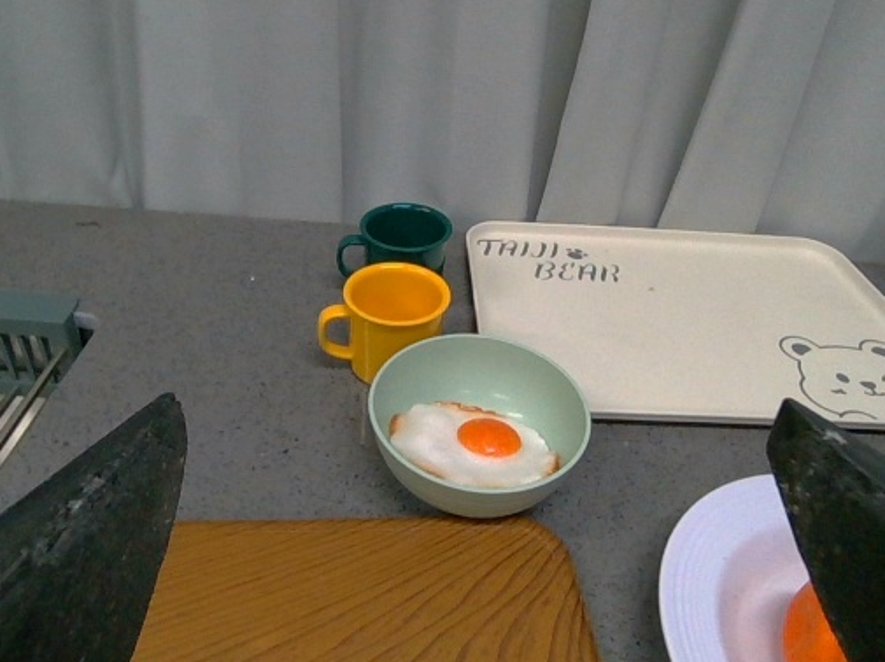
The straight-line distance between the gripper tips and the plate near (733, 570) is thirty-five centimetres.
